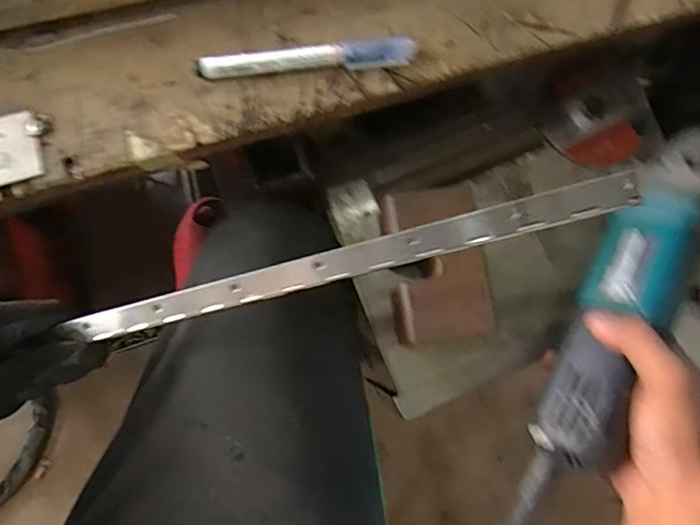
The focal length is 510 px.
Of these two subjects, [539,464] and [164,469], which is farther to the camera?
[539,464]

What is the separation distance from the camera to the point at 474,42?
335 mm

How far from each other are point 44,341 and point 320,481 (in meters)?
0.183

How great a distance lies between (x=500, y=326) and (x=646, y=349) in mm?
115

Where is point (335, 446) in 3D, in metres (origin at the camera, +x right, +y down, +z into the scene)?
(-0.009, 0.109, 0.303)

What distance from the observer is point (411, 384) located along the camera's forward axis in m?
0.404

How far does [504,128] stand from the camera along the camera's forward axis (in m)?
0.427

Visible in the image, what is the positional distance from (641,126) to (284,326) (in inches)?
14.24

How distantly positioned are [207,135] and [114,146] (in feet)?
0.188

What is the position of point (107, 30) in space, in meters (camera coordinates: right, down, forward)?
(-0.159, -0.153, 0.337)

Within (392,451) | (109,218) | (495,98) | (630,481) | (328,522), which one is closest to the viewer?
(328,522)

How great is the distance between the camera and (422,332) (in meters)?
0.352

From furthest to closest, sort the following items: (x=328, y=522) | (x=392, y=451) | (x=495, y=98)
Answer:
1. (x=392, y=451)
2. (x=495, y=98)
3. (x=328, y=522)

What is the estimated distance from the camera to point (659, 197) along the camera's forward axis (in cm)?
36.2

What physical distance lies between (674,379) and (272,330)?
0.238 m

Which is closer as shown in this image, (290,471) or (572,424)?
(290,471)

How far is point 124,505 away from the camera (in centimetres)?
30.0

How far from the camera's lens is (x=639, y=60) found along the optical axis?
0.500 meters

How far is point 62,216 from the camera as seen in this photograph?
0.827 metres

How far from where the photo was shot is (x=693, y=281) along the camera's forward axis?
0.422 m

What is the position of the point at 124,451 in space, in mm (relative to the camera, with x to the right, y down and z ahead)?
(-139, 116, 314)

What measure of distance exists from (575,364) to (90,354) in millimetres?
305

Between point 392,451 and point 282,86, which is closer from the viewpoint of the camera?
point 282,86
